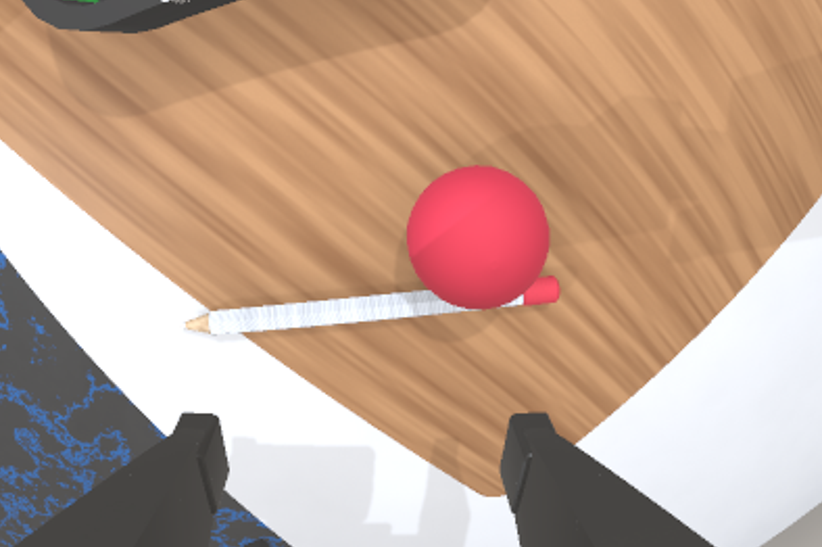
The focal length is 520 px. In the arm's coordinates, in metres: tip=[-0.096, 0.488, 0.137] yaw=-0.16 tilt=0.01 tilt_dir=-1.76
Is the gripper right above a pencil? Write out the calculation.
Pencil: pixel (351, 310)
Where the gripper would land: (364, 321)
Error right in the picture: about -0.005 m
Error up in the picture: about 0.006 m
Picture right, in the arm's axes = (cos(yaw), sin(yaw)) = (cos(-0.16), sin(-0.16)) = (0.987, -0.159)
Picture up, in the arm's axes = (-sin(yaw), cos(yaw)) = (0.159, 0.987)
Move = error right * picture right + error up * picture up = -0.005 * (0.987, -0.159) + 0.006 * (0.159, 0.987) = (-0.004, 0.007) m
New position = tip + move = (-0.096, 0.488) + (-0.004, 0.007) = (-0.100, 0.495) m
Distance to move = sqrt((-0.004)^2 + 0.007^2) = 0.008 m
Lined up (within 0.02 m)? 0.008 < 0.02, so yes
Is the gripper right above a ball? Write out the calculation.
Ball: pixel (478, 236)
Where the gripper would land: (364, 321)
Error right in the picture: about 0.029 m
Error up in the picture: about 0.043 m
Picture right, in the arm's axes = (cos(yaw), sin(yaw)) = (cos(-0.16), sin(-0.16)) = (0.987, -0.159)
Picture up, in the arm's axes = (-sin(yaw), cos(yaw)) = (0.159, 0.987)
Move = error right * picture right + error up * picture up = 0.029 * (0.987, -0.159) + 0.043 * (0.159, 0.987) = (0.035, 0.038) m
New position = tip + move = (-0.096, 0.488) + (0.035, 0.038) = (-0.061, 0.526) m
Distance to move = sqrt(0.035^2 + 0.038^2) = 0.052 m
Lined up (within 0.02 m)? 0.052 >= 0.02, so no
